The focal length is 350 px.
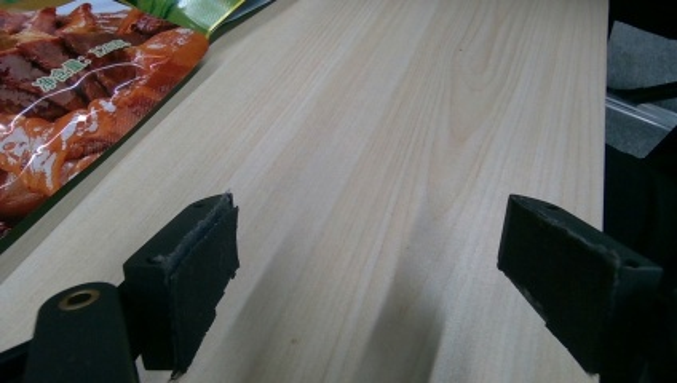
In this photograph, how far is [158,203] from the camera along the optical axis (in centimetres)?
12.6

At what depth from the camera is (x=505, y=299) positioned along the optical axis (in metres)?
0.123

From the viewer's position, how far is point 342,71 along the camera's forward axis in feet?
0.564

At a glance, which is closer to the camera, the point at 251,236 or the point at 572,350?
the point at 572,350

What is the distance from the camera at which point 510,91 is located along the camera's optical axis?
179mm

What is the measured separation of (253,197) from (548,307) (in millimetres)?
99

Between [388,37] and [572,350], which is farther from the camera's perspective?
[388,37]

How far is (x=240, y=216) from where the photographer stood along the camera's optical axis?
127 millimetres

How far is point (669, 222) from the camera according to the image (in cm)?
25.4

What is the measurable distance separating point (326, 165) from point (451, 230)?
56mm

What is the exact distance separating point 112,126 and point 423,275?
130 mm

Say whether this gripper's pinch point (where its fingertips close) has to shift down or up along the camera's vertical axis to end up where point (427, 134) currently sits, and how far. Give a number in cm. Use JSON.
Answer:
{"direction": "up", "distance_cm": 3.2}

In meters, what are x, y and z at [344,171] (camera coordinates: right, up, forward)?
(0.003, 0.008, 0.142)

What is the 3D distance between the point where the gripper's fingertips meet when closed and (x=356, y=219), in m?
0.020

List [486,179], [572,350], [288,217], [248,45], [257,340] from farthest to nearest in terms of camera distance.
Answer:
1. [248,45]
2. [486,179]
3. [288,217]
4. [257,340]
5. [572,350]

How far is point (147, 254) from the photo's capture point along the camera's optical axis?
0.201 ft

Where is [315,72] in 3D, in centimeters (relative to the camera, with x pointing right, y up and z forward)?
(-1.1, 5.8, 16.9)

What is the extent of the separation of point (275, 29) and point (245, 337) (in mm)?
150

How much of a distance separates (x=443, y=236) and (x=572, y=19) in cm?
19.1

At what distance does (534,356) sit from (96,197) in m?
0.162

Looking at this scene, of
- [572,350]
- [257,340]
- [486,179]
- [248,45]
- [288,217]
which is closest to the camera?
[572,350]

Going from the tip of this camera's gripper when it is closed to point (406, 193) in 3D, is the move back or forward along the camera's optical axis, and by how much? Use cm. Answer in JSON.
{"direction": "forward", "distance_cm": 2.8}

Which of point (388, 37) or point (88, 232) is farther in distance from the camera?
point (388, 37)

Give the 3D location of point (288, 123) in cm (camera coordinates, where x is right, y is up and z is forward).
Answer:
(-2.1, 2.9, 15.1)

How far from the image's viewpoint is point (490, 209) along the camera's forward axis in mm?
142

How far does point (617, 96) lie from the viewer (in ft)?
3.628

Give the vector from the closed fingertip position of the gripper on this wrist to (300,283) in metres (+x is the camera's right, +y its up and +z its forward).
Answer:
(-0.023, -0.025, 0.005)
